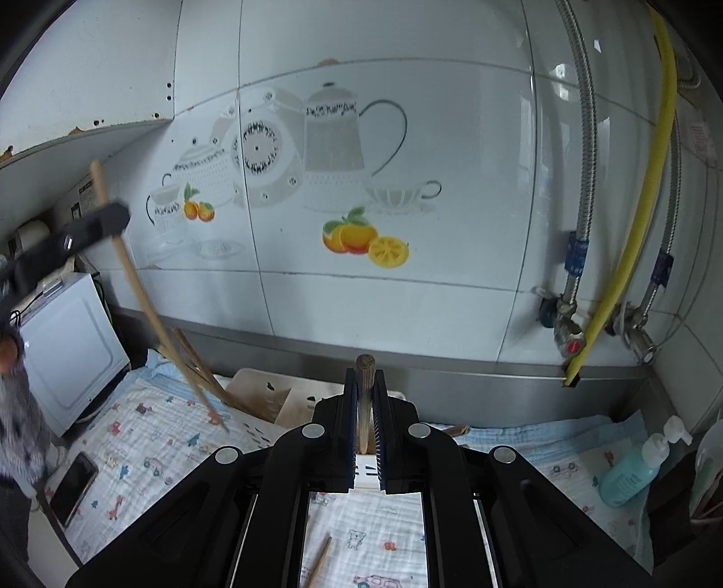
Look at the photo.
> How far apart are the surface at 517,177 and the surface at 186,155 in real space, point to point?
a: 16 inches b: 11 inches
a
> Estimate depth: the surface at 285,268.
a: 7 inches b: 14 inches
b
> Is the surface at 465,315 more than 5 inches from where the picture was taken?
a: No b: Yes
b
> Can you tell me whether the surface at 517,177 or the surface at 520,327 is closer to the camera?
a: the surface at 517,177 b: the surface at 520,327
a
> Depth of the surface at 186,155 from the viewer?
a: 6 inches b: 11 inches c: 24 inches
b
